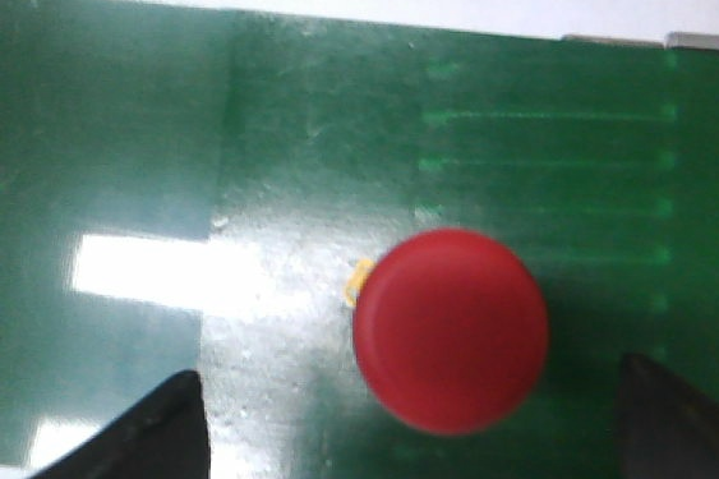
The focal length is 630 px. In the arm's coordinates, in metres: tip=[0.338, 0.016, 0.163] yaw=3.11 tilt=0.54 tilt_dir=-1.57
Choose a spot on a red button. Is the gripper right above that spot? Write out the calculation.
Red button: at (450, 330)
Spot straight below the gripper: (422, 405)
Error right in the picture ≈ 0.006 m
Error up in the picture ≈ 0.016 m
Picture right, in the arm's axes = (cos(yaw), sin(yaw)) = (cos(3.11), sin(3.11)) = (-1.000, 0.032)
Picture up, in the arm's axes = (-sin(yaw), cos(yaw)) = (-0.032, -1.000)
Move = error right · picture right + error up · picture up = 0.006 · (-1.000, 0.032) + 0.016 · (-0.032, -1.000) = (-0.007, -0.016) m
Target = tip + move = (0.338, 0.016) + (-0.007, -0.016) = (0.331, 0.000) m
Length of the move = √((-0.007)² + (-0.016)²) = 0.017 m
Lined up (within 0.02 m)? 0.017 < 0.02, so yes
